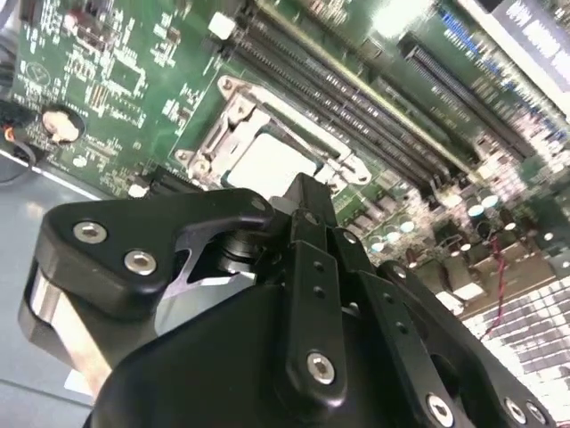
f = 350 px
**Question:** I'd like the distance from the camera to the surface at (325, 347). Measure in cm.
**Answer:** Approx. 7.0 cm.

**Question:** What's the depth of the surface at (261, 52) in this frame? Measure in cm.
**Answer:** Approx. 16.8 cm.

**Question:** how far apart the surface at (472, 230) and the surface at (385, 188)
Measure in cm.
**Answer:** Approx. 7.0 cm.

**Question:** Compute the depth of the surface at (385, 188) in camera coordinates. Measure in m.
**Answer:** Approx. 0.220 m.

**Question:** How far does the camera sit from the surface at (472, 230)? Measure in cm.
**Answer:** Approx. 23.4 cm.

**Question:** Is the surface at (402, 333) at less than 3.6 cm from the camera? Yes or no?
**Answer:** No.

